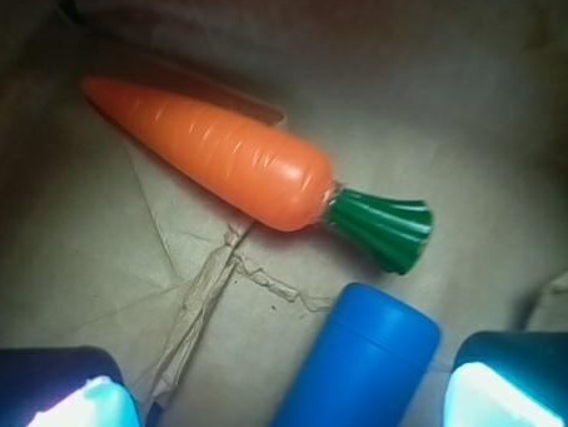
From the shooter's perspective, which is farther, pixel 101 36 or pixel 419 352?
pixel 101 36

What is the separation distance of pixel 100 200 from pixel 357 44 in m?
0.105

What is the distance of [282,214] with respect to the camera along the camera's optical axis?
0.410 feet

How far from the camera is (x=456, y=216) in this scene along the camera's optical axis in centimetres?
15.2

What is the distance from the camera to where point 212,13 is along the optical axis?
0.144 m

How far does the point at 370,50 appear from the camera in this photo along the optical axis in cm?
14.5

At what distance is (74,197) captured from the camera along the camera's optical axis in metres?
0.143

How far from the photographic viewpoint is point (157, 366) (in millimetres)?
130

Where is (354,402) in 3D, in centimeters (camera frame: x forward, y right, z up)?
(11.0, 1.9, -5.1)

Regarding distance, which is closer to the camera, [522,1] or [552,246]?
[522,1]

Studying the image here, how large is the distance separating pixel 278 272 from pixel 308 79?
0.073 meters

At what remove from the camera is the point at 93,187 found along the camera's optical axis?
0.473 feet

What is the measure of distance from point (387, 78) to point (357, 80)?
0.42 inches

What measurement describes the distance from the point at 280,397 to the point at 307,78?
0.114 metres

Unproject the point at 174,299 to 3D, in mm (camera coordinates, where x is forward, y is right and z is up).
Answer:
(137, -37, -29)

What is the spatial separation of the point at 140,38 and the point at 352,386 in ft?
0.464

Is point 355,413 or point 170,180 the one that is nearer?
point 355,413

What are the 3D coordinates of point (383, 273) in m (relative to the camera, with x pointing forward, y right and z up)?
(0.146, 0.035, -0.021)

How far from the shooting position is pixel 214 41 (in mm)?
153

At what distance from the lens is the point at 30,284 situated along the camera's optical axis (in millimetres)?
134

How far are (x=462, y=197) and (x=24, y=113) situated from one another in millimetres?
164
